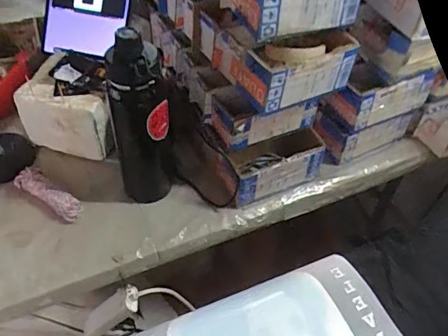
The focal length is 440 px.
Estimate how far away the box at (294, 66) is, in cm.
62.9
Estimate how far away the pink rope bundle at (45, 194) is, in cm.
69.3
